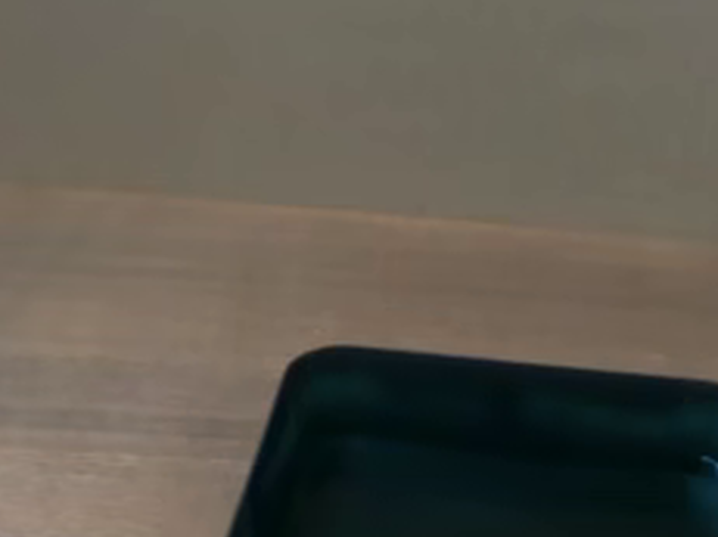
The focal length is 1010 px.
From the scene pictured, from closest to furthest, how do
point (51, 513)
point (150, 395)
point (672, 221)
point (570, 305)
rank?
point (51, 513), point (150, 395), point (570, 305), point (672, 221)

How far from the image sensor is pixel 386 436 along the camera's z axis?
0.404 m

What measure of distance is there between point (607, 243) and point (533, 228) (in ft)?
0.149

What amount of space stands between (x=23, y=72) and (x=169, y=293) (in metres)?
0.192

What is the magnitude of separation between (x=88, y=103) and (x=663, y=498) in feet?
1.357

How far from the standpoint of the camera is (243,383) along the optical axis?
0.451m

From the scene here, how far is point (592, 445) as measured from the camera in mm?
393

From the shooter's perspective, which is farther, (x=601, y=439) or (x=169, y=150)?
(x=169, y=150)

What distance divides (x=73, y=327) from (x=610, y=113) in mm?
319

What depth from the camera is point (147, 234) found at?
587 millimetres

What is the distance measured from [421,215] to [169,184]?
0.520 feet

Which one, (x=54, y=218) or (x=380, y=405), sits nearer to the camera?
(x=380, y=405)

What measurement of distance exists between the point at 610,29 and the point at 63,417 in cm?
35.5

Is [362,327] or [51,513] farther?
[362,327]

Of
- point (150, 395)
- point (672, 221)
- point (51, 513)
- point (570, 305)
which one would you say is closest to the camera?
point (51, 513)

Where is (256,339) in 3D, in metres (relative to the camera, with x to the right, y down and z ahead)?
(-0.049, 0.035, 0.486)

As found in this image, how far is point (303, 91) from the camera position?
599mm

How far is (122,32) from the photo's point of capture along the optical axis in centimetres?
59.8

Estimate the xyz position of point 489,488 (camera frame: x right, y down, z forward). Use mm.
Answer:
(50, 85, 384)

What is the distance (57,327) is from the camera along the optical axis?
19.19 inches

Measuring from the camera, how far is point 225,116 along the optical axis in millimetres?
612

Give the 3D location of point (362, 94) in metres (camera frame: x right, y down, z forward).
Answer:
(0.002, -0.101, 0.595)

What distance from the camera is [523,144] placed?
1.952 ft
